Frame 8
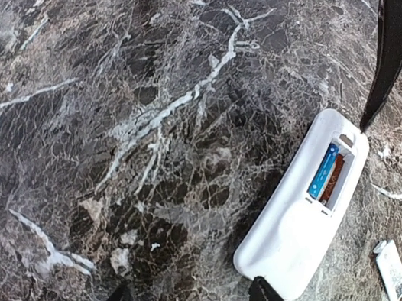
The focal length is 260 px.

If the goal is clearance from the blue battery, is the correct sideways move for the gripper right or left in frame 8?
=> left
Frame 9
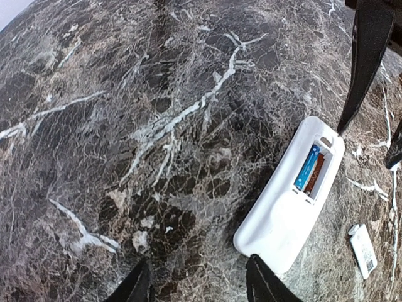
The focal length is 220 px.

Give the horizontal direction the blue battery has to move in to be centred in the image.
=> left
